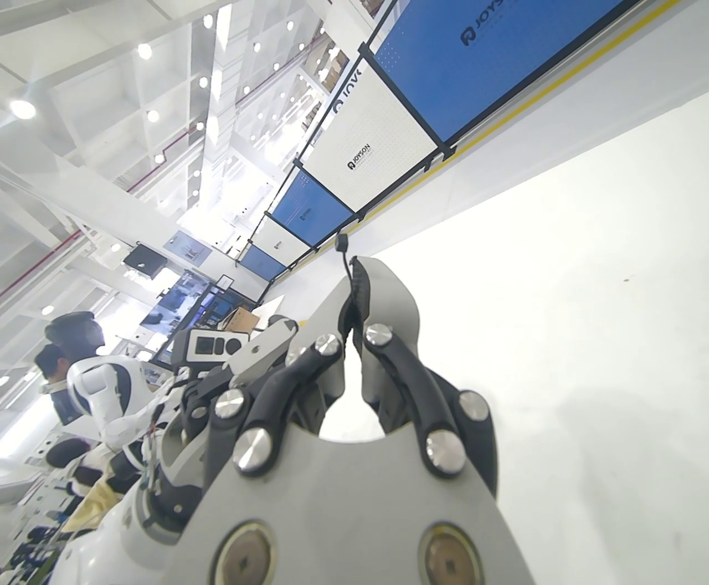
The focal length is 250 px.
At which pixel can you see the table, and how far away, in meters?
(553, 234), 0.308 meters

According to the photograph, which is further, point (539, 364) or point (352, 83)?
point (352, 83)

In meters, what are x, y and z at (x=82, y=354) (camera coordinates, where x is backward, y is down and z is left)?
(-0.915, 0.297, 1.081)

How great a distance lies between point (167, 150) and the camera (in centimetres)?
428.9

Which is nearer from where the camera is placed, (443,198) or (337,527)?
(337,527)

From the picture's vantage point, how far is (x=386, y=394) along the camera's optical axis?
0.275 ft

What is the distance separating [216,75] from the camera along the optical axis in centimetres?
398.6

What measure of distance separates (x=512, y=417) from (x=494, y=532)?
23.4 centimetres

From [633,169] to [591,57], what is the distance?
1.635 metres

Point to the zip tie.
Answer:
(342, 242)

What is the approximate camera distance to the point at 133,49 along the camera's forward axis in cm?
266.2

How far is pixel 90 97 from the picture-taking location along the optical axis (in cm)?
286.7

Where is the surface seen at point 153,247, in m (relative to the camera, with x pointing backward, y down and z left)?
(-3.535, -0.380, 3.145)

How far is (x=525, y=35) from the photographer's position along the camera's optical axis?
4.165 feet

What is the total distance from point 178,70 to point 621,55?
4994mm

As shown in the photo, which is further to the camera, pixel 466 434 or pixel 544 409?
pixel 544 409

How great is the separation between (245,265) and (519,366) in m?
4.908

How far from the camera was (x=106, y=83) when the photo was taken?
2930mm

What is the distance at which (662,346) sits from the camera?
0.613 ft
